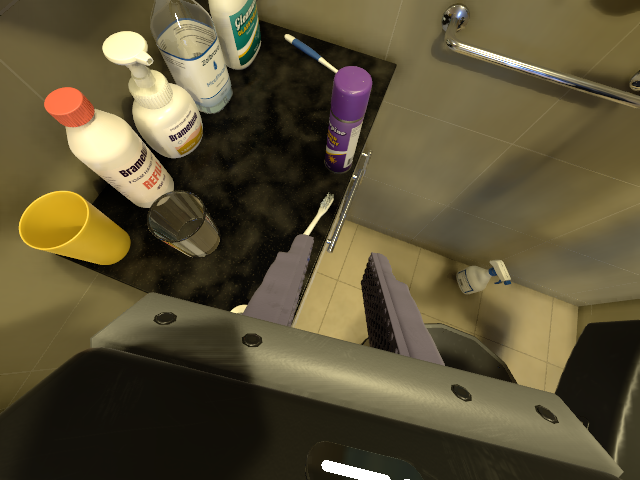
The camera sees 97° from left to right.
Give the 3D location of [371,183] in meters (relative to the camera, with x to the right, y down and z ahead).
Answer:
(0.181, -0.198, 0.994)

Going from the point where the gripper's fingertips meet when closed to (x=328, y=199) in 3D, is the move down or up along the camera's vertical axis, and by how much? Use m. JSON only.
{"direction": "up", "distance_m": 0.079}

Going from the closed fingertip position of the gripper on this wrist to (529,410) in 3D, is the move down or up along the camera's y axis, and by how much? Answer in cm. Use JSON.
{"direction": "down", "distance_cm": 2.6}

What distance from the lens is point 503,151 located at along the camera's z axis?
26.67 inches

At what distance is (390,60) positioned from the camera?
0.58m

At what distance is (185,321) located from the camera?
2.62 inches

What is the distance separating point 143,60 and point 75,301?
0.41m

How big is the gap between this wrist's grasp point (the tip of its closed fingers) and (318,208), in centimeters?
28.0

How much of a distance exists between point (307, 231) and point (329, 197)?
68 mm

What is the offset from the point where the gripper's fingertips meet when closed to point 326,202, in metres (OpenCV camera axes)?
(-0.001, -0.073, 0.266)

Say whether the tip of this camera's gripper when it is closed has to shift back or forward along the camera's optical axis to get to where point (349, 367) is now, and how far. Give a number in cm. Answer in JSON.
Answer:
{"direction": "back", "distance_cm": 11.9}

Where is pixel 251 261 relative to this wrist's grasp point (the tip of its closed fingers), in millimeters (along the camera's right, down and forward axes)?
(-114, 18, 237)

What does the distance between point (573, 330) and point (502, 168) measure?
0.97 meters

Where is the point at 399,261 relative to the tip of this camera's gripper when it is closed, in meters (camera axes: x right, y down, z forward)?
(0.345, 0.083, 1.089)

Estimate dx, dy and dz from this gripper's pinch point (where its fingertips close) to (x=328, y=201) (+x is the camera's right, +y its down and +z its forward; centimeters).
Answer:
(0.2, -7.4, 26.0)

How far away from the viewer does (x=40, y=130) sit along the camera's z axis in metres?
0.34

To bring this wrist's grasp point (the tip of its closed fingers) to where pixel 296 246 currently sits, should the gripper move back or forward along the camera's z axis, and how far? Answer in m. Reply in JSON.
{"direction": "back", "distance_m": 0.027}

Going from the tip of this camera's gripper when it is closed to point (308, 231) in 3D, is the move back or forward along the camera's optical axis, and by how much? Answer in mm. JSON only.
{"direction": "forward", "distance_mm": 250}

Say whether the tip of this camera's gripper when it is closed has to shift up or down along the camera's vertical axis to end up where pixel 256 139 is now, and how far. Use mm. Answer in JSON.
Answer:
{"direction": "up", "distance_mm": 189}

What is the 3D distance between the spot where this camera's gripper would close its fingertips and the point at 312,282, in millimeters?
956
